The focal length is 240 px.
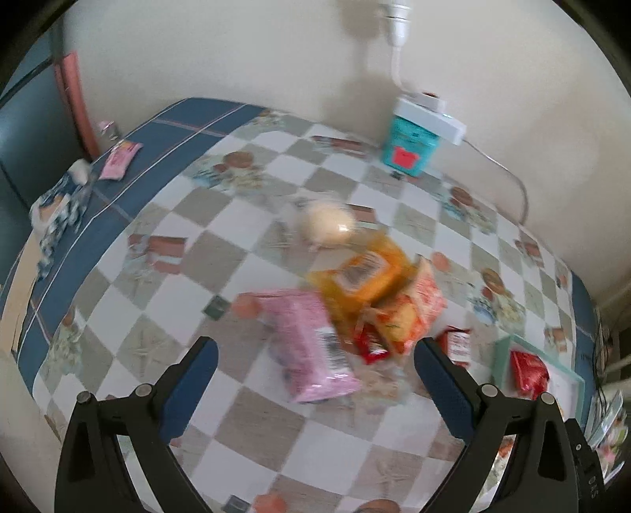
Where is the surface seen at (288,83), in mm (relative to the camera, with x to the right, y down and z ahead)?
(-52, -383, 384)

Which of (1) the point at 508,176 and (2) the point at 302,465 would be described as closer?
(2) the point at 302,465

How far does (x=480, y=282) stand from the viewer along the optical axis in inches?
11.36

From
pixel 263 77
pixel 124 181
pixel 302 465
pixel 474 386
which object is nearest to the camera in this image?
pixel 474 386

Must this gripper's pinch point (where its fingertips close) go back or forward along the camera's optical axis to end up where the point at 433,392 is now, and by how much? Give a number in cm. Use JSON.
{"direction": "back", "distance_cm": 4.8}

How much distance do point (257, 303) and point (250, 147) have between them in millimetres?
276

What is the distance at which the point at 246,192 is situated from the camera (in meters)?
0.308

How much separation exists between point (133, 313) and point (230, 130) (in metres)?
0.363

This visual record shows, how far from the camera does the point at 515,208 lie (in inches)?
14.58

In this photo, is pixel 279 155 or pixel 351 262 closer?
pixel 351 262

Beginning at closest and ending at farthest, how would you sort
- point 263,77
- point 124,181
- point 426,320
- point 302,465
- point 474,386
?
point 474,386 → point 302,465 → point 426,320 → point 124,181 → point 263,77

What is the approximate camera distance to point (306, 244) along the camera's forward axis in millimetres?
279

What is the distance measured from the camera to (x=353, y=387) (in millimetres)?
192

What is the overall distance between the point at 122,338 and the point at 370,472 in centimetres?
28.7

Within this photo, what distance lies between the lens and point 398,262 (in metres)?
0.235

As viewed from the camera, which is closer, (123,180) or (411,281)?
(411,281)

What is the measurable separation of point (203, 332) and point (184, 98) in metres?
0.659

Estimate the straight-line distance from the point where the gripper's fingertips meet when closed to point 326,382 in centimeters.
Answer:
7.0

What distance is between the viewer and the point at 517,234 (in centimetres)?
35.8

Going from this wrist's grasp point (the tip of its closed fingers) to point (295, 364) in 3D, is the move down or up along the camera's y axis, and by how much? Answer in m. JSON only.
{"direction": "down", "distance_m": 0.039}

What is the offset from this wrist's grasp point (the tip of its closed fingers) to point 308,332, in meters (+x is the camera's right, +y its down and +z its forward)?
(-0.005, 0.014, 0.061)

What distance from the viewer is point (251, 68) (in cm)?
37.3

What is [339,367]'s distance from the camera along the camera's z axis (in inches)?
7.27

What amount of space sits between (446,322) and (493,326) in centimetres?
8.8

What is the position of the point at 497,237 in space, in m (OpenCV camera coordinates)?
(0.331, -0.061, 0.344)

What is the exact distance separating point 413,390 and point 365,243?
0.587ft

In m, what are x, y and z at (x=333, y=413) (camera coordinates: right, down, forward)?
(0.017, 0.131, 0.195)
